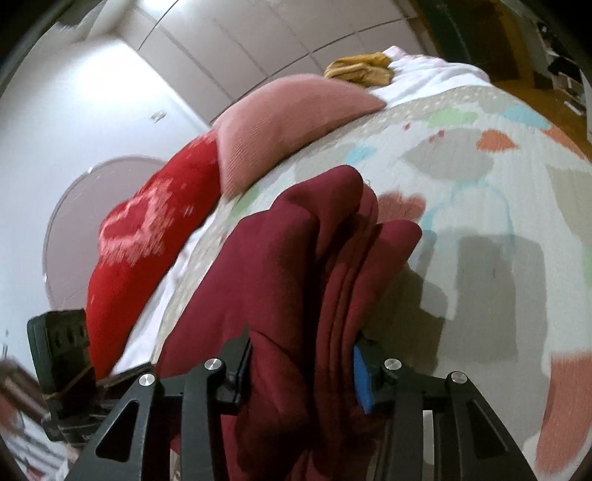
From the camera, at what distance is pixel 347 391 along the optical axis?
88 mm

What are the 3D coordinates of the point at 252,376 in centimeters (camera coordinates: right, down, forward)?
(-1.8, 4.7, 8.4)

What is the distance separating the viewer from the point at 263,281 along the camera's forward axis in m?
0.11

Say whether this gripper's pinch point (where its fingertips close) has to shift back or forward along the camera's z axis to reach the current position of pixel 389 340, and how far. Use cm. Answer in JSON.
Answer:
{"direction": "forward", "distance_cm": 2.6}

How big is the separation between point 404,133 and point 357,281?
31.7 cm

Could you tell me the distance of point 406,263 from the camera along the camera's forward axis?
7.15 inches

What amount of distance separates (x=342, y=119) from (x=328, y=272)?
43.5 centimetres

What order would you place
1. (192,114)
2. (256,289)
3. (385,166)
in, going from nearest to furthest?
(256,289) < (385,166) < (192,114)

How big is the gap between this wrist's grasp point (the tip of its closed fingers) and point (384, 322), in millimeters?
77

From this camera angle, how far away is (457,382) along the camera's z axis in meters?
0.06

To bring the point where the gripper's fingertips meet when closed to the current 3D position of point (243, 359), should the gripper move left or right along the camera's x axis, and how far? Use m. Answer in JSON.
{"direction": "left", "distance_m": 0.023}

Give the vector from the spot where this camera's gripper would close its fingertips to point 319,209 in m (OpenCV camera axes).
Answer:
(0.012, -0.068, 0.005)

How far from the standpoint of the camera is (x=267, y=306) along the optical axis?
103 mm

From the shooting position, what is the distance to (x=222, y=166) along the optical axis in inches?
18.55

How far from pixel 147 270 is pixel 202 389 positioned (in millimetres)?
538

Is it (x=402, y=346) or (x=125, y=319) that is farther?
(x=125, y=319)

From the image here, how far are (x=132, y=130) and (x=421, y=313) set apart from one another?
2129 mm

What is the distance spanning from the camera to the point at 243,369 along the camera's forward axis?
81mm

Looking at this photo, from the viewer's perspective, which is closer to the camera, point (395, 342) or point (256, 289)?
point (256, 289)

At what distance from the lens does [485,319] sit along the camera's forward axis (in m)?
0.12

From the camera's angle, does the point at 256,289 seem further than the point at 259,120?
No

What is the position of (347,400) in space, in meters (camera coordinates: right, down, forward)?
(0.022, 0.061, 0.086)

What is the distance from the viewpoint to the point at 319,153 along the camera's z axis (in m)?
0.39

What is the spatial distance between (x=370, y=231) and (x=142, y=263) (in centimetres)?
54.4

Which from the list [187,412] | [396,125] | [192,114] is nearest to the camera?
[187,412]

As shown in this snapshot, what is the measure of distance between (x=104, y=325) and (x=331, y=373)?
0.59 meters

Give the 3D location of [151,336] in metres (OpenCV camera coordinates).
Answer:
(-0.308, 0.156, 0.394)
